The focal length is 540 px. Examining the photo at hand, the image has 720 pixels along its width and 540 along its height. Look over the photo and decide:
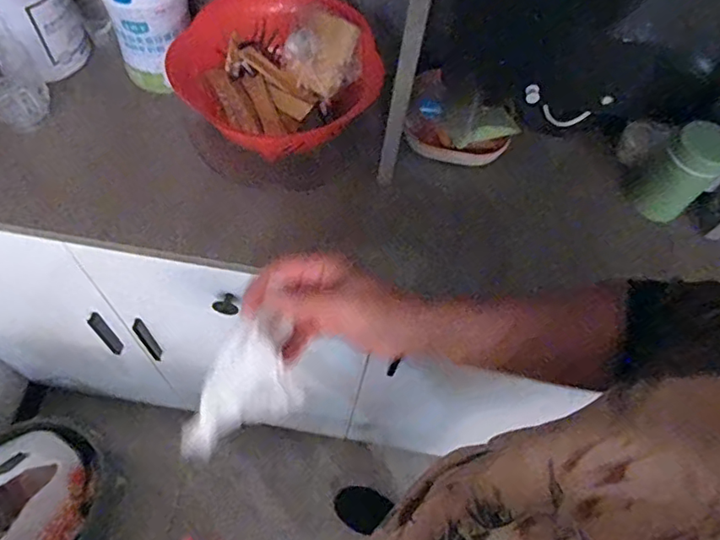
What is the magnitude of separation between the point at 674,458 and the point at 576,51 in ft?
1.86

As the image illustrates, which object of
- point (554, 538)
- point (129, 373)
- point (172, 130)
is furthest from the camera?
point (129, 373)

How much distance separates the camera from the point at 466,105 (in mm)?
735

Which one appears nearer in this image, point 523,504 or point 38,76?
point 523,504

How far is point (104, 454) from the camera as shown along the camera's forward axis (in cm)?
129.1

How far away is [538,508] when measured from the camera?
0.932ft

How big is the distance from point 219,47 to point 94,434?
102.3 cm

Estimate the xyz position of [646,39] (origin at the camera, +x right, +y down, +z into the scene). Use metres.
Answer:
(0.323, -0.260, 0.628)

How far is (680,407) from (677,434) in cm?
1.3

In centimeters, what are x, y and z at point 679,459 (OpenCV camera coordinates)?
(13.9, 8.3, 24.4)

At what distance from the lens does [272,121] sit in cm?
65.7

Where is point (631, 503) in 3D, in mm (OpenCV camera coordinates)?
(122, 105, 250)

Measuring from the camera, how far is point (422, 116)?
2.387ft

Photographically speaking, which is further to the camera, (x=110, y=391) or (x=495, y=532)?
(x=110, y=391)

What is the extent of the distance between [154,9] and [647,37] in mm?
574

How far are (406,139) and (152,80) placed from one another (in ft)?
1.18

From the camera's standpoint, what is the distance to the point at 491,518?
0.993 ft

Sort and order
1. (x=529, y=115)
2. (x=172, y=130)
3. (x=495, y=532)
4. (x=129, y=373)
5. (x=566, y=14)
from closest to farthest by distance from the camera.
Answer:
1. (x=495, y=532)
2. (x=566, y=14)
3. (x=529, y=115)
4. (x=172, y=130)
5. (x=129, y=373)

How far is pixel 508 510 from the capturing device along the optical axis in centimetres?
29.8

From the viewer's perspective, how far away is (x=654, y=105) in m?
0.68

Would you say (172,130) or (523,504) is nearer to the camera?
(523,504)

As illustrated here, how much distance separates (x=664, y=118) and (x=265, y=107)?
1.614ft

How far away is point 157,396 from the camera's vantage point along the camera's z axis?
125.8cm
